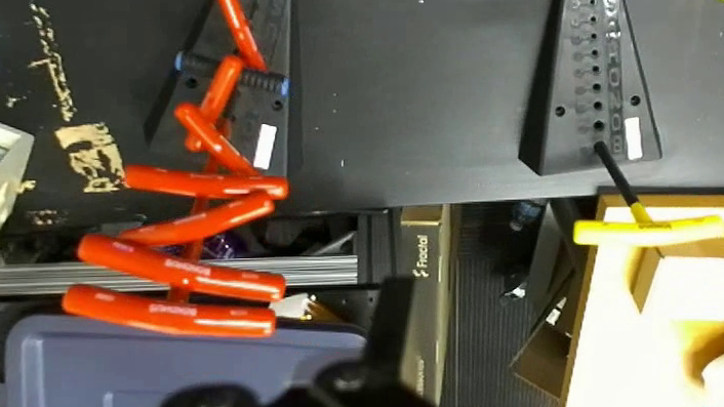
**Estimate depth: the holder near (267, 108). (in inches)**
28.8 in

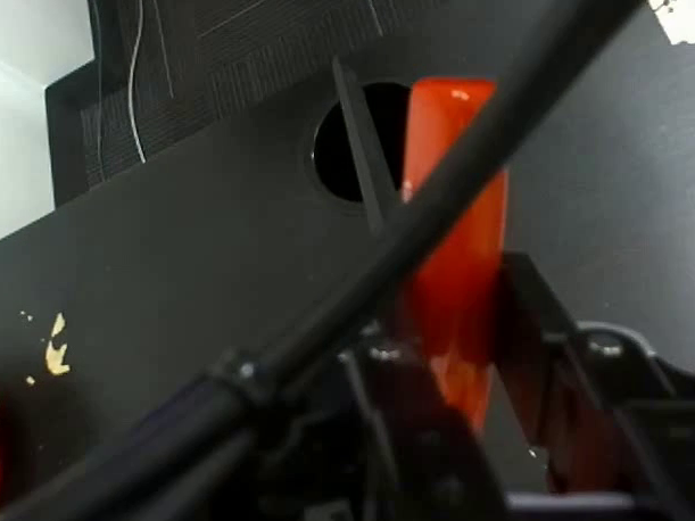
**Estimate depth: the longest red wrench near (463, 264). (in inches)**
6.3 in

